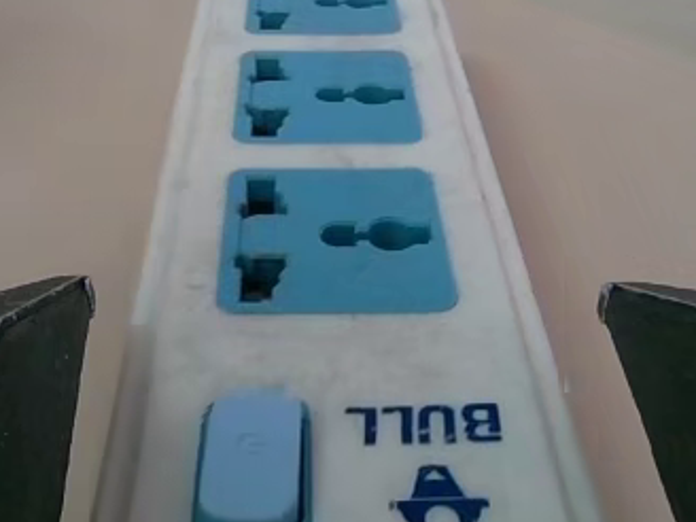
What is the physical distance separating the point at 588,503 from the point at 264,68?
10.2cm

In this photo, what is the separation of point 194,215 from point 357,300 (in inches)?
1.20

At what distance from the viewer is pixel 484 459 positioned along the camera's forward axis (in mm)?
96

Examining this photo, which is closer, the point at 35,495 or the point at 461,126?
the point at 35,495

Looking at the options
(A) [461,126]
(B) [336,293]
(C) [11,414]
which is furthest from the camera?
(A) [461,126]

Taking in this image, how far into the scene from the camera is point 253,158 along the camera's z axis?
135 mm

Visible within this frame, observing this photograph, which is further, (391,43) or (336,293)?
(391,43)

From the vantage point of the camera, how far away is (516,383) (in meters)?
0.106

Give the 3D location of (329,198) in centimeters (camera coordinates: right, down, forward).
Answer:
(-0.3, -1.0, 12.9)

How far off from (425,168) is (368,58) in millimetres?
39

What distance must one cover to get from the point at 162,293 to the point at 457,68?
86 millimetres

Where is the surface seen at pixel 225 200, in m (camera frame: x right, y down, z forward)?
(-0.019, -0.009, 0.127)

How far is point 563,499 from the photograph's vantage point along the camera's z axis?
0.092 metres

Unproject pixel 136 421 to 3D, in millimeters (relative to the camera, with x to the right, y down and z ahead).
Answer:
(-24, 18, 93)

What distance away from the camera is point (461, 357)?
0.352 ft

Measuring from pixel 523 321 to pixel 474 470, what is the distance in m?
0.026

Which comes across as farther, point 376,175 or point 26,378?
point 376,175

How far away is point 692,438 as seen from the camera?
0.285ft

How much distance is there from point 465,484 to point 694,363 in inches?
1.06

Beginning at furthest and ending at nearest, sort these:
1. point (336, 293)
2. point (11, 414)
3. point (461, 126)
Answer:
point (461, 126)
point (336, 293)
point (11, 414)

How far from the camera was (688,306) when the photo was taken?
0.088 m

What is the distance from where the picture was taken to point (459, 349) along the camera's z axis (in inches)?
4.26

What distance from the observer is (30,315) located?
0.272ft
